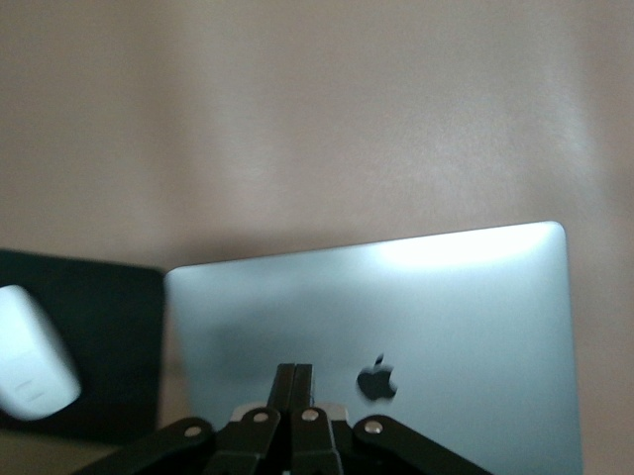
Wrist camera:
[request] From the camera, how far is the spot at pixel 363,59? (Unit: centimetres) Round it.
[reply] 28 centimetres.
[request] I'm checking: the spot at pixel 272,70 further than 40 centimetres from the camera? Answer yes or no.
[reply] No.
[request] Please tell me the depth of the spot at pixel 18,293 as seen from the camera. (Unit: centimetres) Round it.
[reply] 31 centimetres.
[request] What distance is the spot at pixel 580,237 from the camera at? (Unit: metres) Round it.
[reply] 0.29 metres.
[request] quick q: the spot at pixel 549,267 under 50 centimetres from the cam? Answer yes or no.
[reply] Yes.
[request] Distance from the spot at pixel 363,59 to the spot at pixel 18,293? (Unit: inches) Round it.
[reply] 13 inches.
